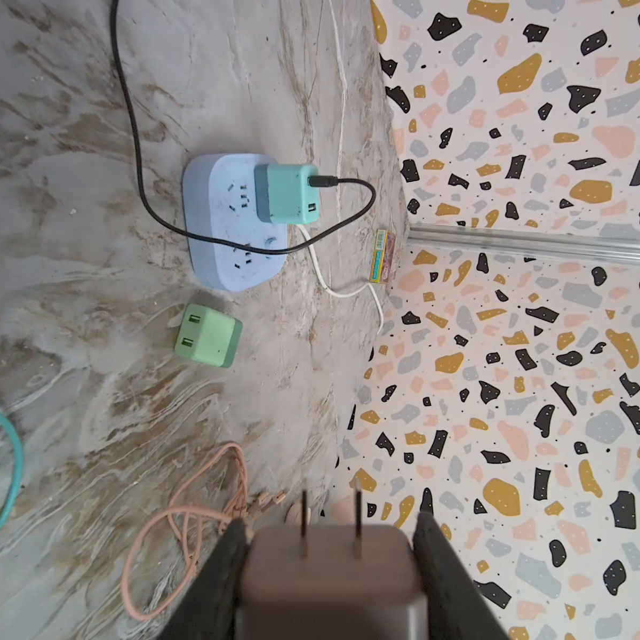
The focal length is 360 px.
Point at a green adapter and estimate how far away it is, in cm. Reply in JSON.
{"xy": [209, 332], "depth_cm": 28.2}
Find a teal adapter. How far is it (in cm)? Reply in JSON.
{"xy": [288, 196], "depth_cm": 27.4}
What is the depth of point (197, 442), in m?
0.329
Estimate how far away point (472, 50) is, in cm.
50.9
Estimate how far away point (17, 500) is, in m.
0.205
